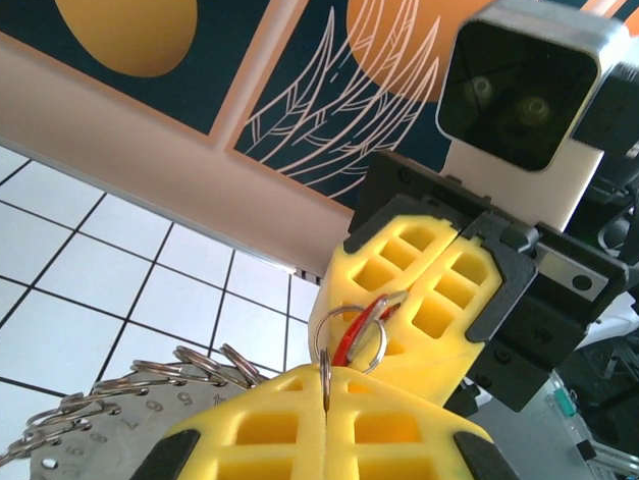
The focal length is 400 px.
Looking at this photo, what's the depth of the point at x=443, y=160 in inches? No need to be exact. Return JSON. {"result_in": 25}
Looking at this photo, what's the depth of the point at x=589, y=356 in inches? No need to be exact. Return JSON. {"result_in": 107}
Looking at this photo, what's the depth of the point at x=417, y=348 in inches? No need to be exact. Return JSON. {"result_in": 4}
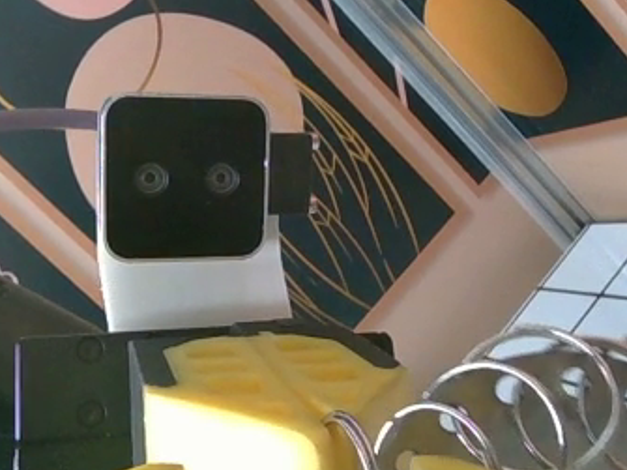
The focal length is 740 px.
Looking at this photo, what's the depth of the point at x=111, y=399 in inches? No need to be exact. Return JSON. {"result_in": 7}
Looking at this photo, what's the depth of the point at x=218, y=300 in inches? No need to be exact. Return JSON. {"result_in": 8}
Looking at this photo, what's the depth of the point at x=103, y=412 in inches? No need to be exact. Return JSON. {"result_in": 7}
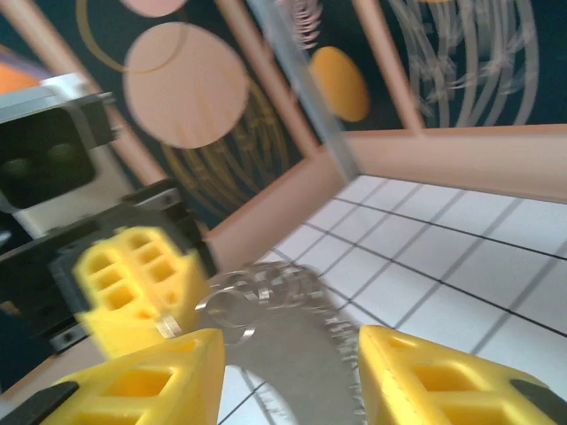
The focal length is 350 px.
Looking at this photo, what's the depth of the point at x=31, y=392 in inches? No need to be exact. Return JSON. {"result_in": 28}
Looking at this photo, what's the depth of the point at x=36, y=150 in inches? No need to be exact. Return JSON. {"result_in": 6}
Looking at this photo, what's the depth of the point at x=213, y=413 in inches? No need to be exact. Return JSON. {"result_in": 3}
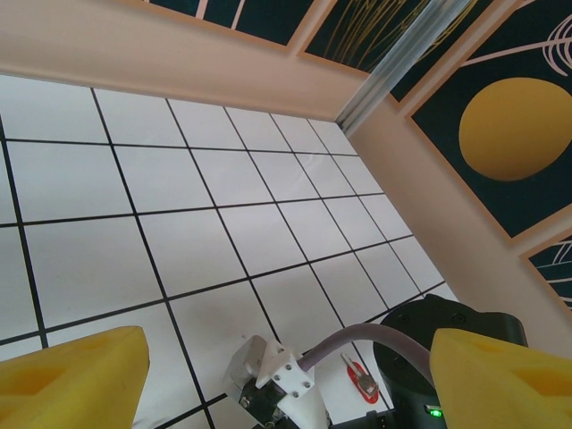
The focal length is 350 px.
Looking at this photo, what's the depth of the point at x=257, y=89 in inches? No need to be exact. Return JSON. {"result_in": 25}
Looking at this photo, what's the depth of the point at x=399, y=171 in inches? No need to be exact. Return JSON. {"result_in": 30}
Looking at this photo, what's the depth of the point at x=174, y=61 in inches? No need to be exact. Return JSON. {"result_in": 20}
